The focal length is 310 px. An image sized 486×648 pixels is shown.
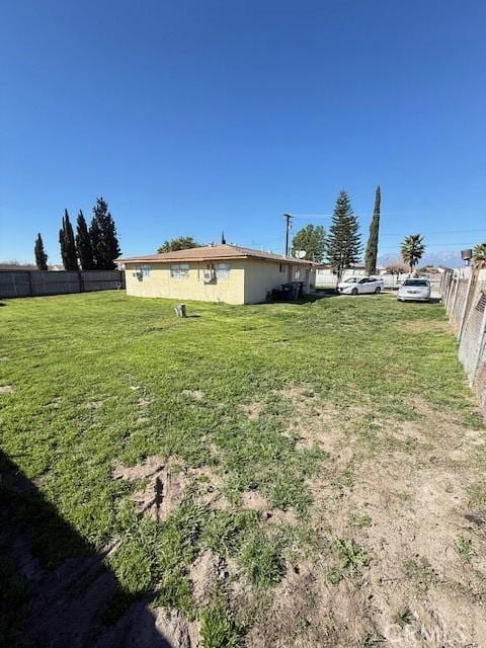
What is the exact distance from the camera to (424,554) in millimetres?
2072

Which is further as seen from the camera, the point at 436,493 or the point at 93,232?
the point at 93,232

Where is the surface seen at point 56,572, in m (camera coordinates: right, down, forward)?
(-1.18, 1.57, 1.95)

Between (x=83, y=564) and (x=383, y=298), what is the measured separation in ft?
67.1

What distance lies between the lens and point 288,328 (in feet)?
32.1

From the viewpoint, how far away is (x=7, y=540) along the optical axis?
219 centimetres

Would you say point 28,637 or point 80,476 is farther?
point 80,476

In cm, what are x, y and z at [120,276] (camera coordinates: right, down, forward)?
(-1109, -428, 2811)

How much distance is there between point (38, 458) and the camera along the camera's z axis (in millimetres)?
3016

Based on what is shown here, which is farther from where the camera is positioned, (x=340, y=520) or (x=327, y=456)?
(x=327, y=456)

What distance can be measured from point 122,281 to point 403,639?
29664 millimetres

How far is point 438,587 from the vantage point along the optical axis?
73.2 inches

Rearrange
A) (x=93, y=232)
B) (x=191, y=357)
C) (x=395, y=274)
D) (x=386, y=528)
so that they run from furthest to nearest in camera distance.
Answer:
(x=395, y=274), (x=93, y=232), (x=191, y=357), (x=386, y=528)

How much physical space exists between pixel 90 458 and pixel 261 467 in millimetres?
1668

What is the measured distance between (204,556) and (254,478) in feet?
2.72

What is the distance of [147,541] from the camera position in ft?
7.06

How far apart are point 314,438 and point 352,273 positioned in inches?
2111

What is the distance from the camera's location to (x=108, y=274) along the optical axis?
2706cm

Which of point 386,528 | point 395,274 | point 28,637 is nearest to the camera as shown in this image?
point 28,637

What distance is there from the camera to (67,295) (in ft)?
72.4

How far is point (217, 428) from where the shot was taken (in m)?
3.58

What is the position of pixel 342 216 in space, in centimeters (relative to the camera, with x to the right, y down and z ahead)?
(1321, -1429, 4097)

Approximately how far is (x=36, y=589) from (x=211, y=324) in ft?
28.4
